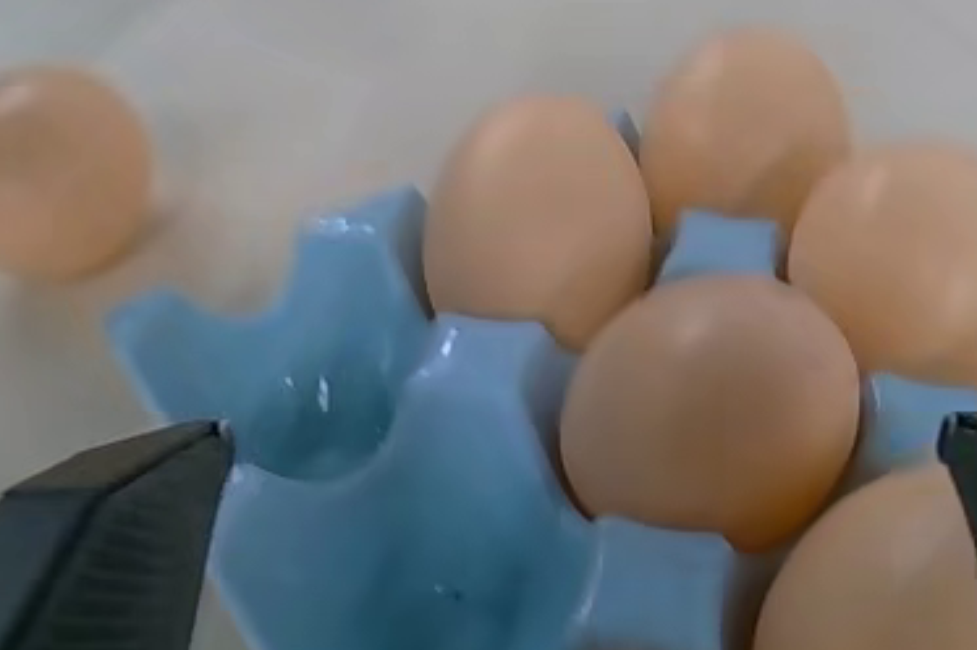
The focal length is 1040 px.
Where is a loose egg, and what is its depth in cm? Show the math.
Position in the image: (43, 174)
Endpoints: (20, 68), (69, 283)
Apparent span = √((69 − 20)² + (283 − 68)²) = 221 px
True span ≈ 4.6 cm
Depth = focal length × true span ÷ apparent span = 1040 × 4.6 ÷ 221 = 21.6 cm
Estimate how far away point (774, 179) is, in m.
0.20
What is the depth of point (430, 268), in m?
0.19
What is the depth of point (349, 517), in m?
0.16
